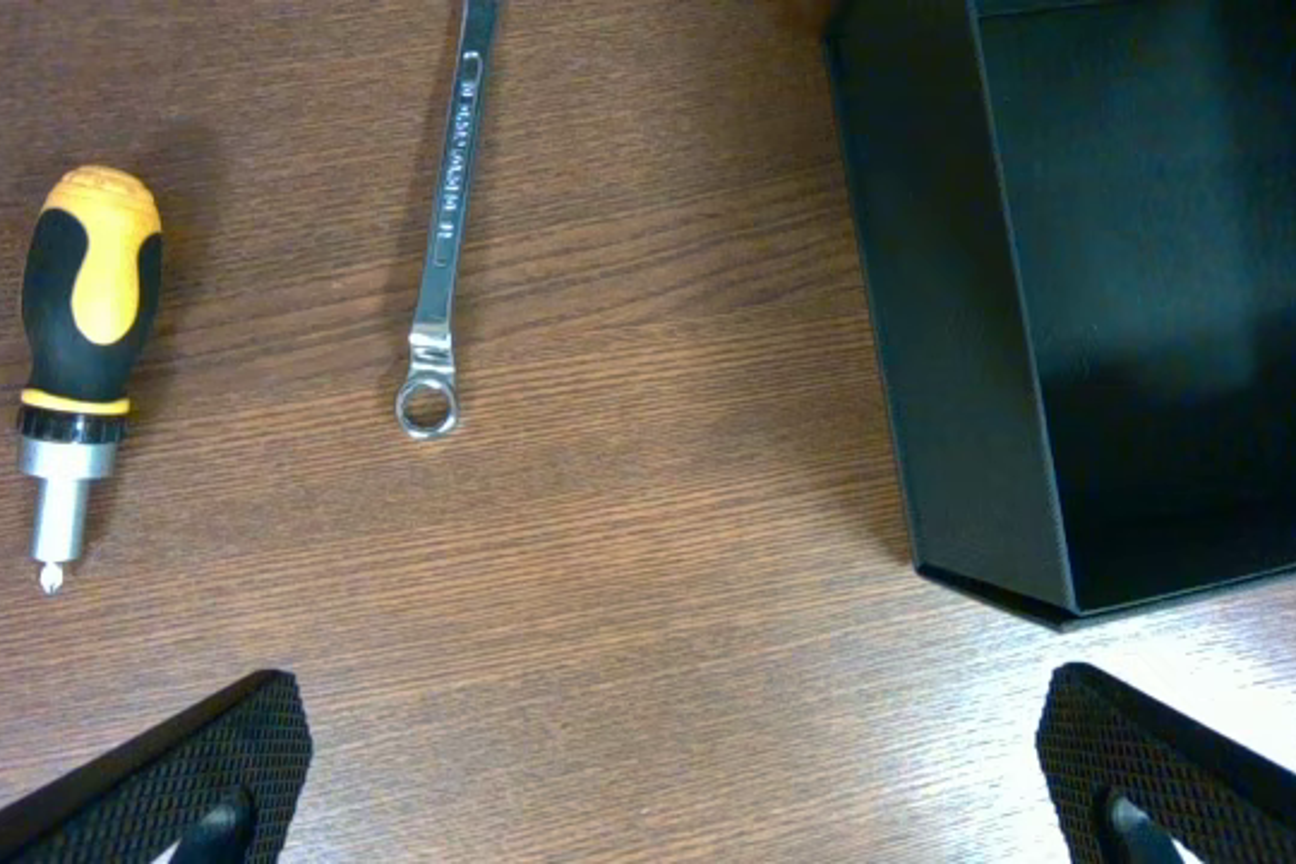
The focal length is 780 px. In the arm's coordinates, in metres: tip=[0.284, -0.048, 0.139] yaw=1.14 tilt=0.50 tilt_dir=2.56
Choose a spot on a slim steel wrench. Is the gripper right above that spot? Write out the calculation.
Slim steel wrench: pixel (450, 217)
Spot straight below the gripper: (636, 560)
Gap right in the picture ≈ -0.056 m
Gap up in the picture ≈ 0.103 m
Picture right, in the arm's axes = (cos(yaw), sin(yaw)) = (cos(1.14), sin(1.14)) = (0.418, 0.909)
Picture up, in the arm's axes = (-sin(yaw), cos(yaw)) = (-0.909, 0.418)
Move = gap right × picture right + gap up × picture up = -0.056 × (0.418, 0.909) + 0.103 × (-0.909, 0.418) = (-0.117, -0.008) m
Target = tip + move = (0.284, -0.048) + (-0.117, -0.008) = (0.167, -0.056) m
Length of the move = √((-0.117)² + (-0.008)²) = 0.117 m
Lined up (within 0.02 m)? 0.117 ≥ 0.02, so no
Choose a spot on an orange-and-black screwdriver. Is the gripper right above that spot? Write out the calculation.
Orange-and-black screwdriver: pixel (75, 303)
Spot straight below the gripper: (636, 560)
Gap right in the picture ≈ -0.149 m
Gap up in the picture ≈ 0.071 m
Picture right, in the arm's axes = (cos(yaw), sin(yaw)) = (cos(1.14), sin(1.14)) = (0.418, 0.909)
Picture up, in the arm's axes = (-sin(yaw), cos(yaw)) = (-0.909, 0.418)
Move = gap right × picture right + gap up × picture up = -0.149 × (0.418, 0.909) + 0.071 × (-0.909, 0.418) = (-0.127, -0.106) m
Target = tip + move = (0.284, -0.048) + (-0.127, -0.106) = (0.157, -0.154) m
Length of the move = √((-0.127)² + (-0.106)²) = 0.165 m
Lined up (within 0.02 m)? 0.165 ≥ 0.02, so no
